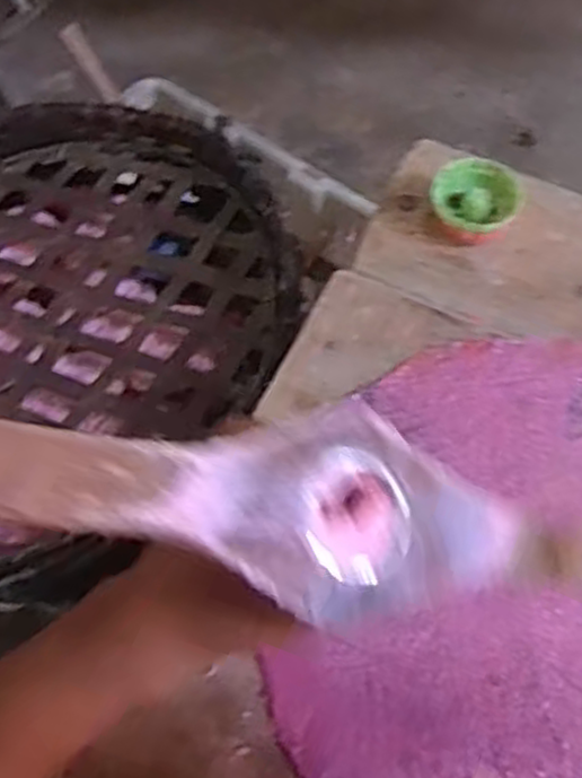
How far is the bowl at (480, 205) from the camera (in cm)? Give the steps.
Endpoints: (427, 199), (522, 199)
Real span ≈ 6.8 cm
Span in the image = 522 - 427 = 95 px
Focal length ≈ 820 px
Distance = focal length · real span / span in the image = 820 · 6.8 / 95 = 58.7 cm
